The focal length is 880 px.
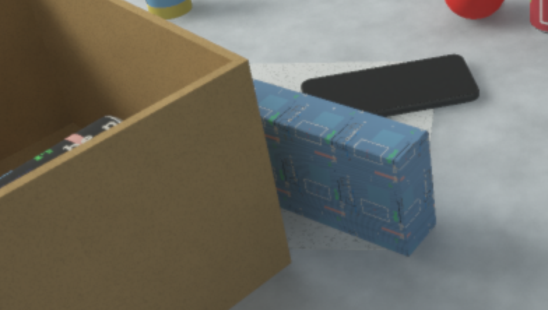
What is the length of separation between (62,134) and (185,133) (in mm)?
319

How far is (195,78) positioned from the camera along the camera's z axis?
1.949 ft

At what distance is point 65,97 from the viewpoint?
0.81 m

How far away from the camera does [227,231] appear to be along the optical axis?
1.917ft

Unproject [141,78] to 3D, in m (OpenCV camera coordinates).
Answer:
(-0.095, -0.056, 0.662)

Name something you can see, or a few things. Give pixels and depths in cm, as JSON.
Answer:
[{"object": "phone", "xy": [399, 87], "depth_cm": 78.2}, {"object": "box", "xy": [348, 168], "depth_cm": 60.8}]

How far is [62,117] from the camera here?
82.4 cm

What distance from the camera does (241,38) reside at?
92.0cm

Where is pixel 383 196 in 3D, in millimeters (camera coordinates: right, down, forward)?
(75, 28, 601)

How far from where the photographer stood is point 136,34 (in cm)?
63.0

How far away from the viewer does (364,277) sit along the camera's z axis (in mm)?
617

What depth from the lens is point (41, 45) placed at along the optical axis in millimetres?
783
